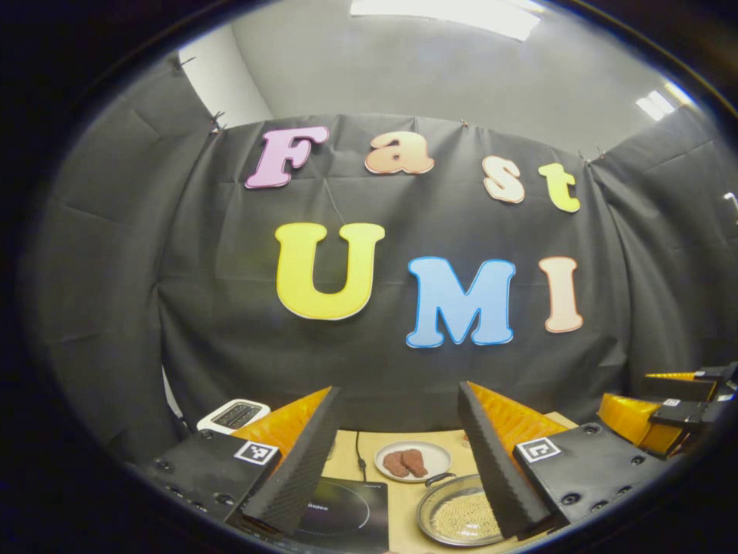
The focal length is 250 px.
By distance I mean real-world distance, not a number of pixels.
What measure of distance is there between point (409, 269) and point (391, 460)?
2.133 ft

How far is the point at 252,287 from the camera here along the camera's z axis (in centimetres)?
73.2

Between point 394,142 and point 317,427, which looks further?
point 394,142

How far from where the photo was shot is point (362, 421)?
680 mm

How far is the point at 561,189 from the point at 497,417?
4.000 ft

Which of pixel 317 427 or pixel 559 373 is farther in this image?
pixel 559 373

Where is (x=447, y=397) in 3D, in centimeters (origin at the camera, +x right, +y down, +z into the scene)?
(24.5, 44.4, 67.9)

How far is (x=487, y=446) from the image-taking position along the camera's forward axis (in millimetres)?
67

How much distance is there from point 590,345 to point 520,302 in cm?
42.1

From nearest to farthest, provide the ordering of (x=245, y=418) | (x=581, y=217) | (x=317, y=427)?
(x=317, y=427) < (x=245, y=418) < (x=581, y=217)

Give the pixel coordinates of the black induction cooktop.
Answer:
(345,511)

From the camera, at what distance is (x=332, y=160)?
0.832 metres

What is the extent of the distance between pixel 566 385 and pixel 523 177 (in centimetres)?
100.2

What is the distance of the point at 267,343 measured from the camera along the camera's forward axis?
711 millimetres

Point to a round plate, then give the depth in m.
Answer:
(412, 459), 0.480 m

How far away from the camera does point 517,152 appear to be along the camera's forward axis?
868 mm

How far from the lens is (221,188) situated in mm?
791

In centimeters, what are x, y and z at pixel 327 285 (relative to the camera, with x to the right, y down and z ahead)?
(-12.9, 2.8, 74.5)

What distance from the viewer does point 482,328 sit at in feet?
2.284
